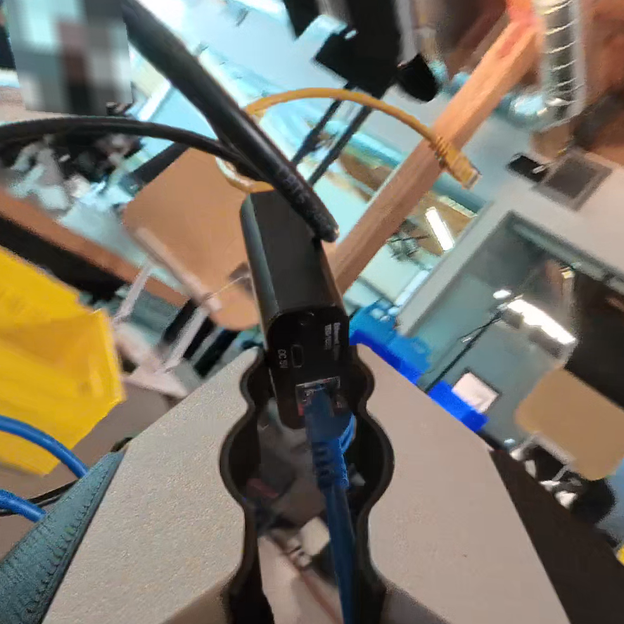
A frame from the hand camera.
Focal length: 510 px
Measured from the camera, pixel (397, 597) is 63 mm away.
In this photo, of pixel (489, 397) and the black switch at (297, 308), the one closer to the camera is the black switch at (297, 308).
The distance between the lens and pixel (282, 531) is 654 mm.
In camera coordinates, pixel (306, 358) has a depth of 131 mm.
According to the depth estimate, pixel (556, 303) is 4120 mm from the camera.
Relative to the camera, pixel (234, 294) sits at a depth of 789 mm.
